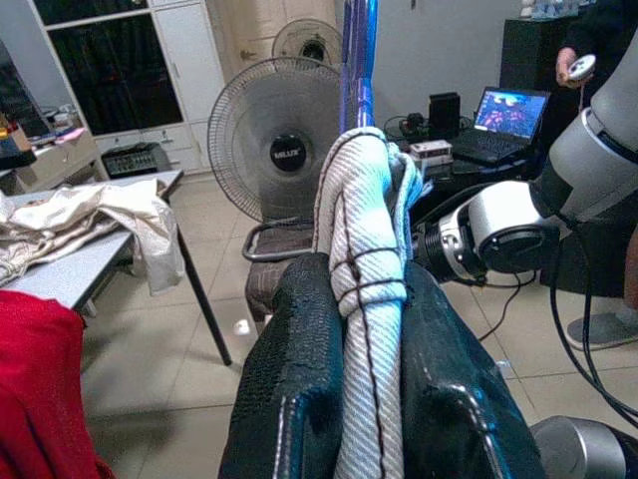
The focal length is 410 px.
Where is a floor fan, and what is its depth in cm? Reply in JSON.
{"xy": [284, 150], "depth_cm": 104.9}
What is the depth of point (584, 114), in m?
0.29
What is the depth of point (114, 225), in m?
0.83
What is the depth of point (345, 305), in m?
0.07
